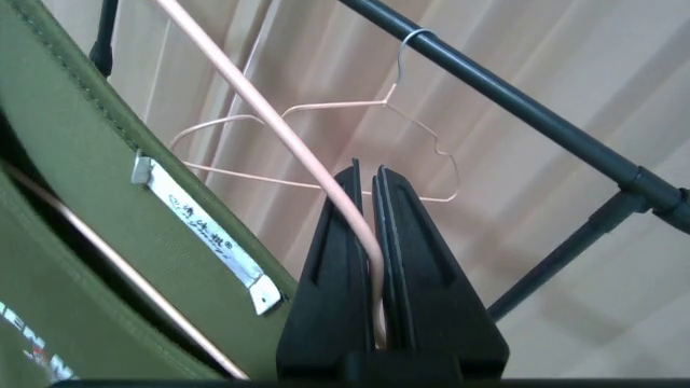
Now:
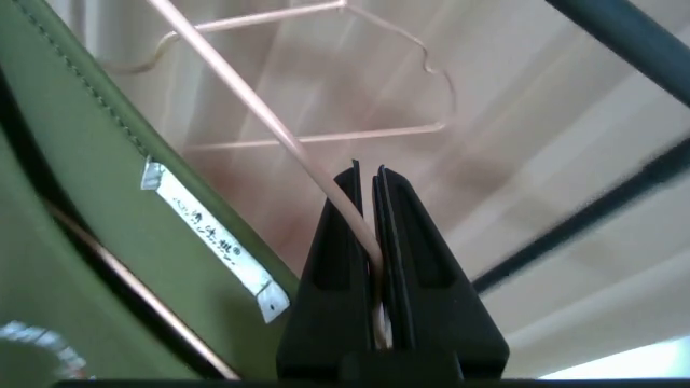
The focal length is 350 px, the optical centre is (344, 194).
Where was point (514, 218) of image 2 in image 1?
[550, 313]
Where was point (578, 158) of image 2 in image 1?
[605, 257]
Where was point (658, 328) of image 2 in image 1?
out of view
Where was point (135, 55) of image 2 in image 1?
[252, 141]
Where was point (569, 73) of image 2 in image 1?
[583, 178]
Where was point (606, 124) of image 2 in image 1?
[626, 226]
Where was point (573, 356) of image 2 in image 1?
out of view
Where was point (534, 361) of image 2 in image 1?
out of view
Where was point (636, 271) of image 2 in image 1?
out of view
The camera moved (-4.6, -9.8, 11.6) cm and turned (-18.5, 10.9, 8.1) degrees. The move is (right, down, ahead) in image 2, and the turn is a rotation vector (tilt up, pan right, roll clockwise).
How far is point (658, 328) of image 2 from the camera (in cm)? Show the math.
In image 1: out of view, so can't triangulate
Depth by eye ≈ 80.0 cm
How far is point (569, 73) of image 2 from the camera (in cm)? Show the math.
In image 1: (583, 178)
Lens distortion: small
Without the rotation = (583, 178) rotated by (18.5, -10.9, -8.1) degrees = (498, 38)
Shift in x = 498 - 569 = -71 px
Pixels from centre = 498 - 344 = 154 px
Depth = (focal length · move right - pixels from centre · move ahead) / shift = (350 · (-4.6) - 154 · 11.6) / (-71) = (-1610 - 1786.4) / (-71) = -3396.4 / (-71) = 47.8 cm
